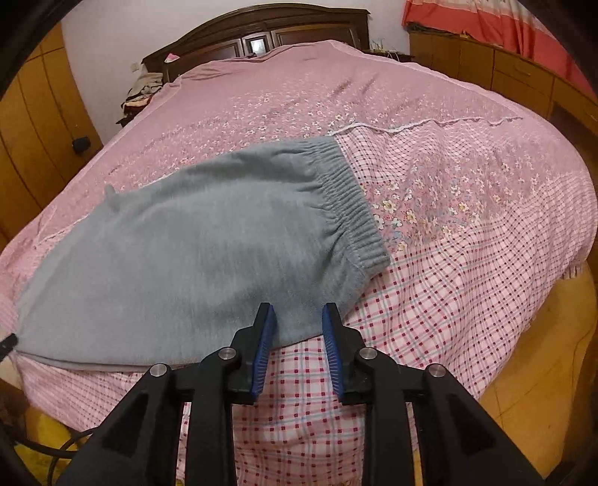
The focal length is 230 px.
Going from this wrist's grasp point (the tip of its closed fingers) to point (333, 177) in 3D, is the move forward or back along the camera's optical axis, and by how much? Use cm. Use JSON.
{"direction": "forward", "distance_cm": 2.3}

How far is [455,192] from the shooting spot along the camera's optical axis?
16.0 centimetres

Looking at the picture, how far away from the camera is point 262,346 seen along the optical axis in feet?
0.28

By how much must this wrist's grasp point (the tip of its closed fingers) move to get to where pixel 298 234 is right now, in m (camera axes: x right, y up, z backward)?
(-0.001, 0.046, -0.007)

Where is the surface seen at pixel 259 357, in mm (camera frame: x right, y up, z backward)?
(-15, -40, -78)

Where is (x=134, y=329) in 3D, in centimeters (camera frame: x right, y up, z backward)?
(-11.2, -5.4, -12.0)

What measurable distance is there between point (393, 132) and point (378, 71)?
18.77 inches

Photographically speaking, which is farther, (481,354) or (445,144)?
(445,144)

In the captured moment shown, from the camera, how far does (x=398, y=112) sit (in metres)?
0.26

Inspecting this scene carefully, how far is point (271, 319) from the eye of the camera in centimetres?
10.8

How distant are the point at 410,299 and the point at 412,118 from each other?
0.26 m

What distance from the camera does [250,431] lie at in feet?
0.27

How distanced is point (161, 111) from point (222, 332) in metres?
0.99

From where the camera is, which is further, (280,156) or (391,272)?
(280,156)

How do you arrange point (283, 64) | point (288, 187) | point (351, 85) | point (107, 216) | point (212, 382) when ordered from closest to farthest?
point (212, 382)
point (288, 187)
point (107, 216)
point (351, 85)
point (283, 64)

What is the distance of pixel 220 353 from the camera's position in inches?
2.98

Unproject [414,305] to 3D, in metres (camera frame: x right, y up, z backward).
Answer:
(0.065, -0.031, -0.116)

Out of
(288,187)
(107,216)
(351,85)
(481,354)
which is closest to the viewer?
(481,354)

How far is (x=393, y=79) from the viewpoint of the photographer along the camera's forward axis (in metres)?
0.41

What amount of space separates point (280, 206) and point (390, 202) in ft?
0.26

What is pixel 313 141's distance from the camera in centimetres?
17.4

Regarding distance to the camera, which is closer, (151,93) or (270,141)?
(270,141)

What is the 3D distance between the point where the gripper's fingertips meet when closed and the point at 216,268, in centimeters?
5.8

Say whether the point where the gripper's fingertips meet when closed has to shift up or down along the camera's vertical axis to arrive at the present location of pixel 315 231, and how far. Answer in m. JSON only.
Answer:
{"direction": "up", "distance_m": 0.048}

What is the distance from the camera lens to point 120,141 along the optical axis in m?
0.55

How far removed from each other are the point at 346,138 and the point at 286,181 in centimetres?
10.4

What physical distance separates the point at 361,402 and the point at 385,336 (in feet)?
0.17
